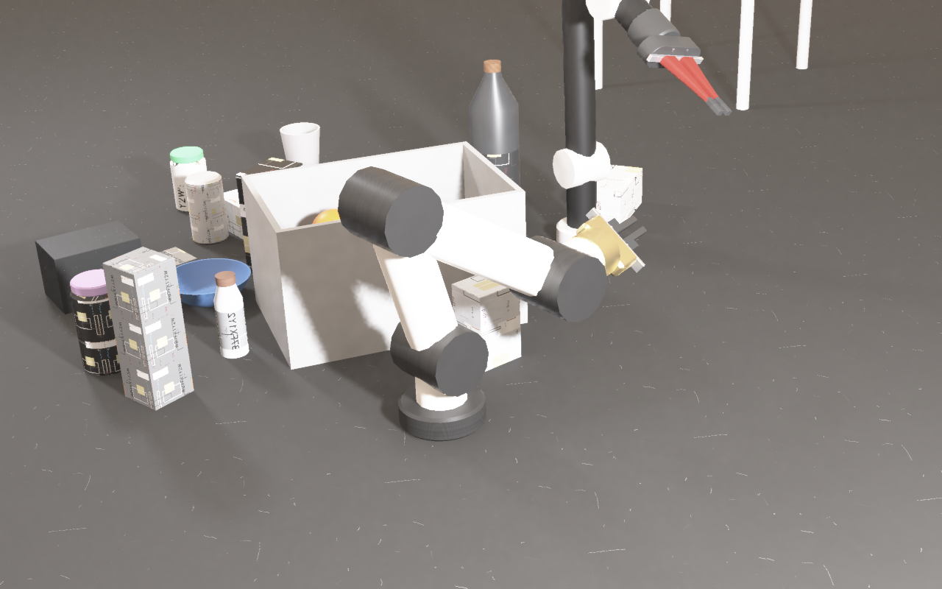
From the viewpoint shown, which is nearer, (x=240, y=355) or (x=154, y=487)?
(x=154, y=487)

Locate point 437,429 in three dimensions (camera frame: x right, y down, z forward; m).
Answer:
(-0.044, 0.179, 1.739)

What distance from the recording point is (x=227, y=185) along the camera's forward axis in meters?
2.685

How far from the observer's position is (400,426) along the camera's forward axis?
1.790m

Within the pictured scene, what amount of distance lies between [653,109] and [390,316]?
1282 millimetres

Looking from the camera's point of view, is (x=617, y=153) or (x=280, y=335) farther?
(x=617, y=153)

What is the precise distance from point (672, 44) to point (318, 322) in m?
0.668

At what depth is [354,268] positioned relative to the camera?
1922 millimetres

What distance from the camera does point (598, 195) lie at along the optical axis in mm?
2380

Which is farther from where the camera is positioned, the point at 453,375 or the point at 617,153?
the point at 617,153

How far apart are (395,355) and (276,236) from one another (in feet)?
0.858

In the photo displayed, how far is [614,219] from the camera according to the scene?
190.2cm

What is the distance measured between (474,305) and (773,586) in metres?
0.626

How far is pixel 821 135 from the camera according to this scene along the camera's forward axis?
9.275ft

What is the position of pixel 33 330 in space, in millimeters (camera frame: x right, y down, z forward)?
(-702, 57, 2106)

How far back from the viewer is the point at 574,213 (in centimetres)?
230.1

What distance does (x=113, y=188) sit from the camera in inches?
105.95
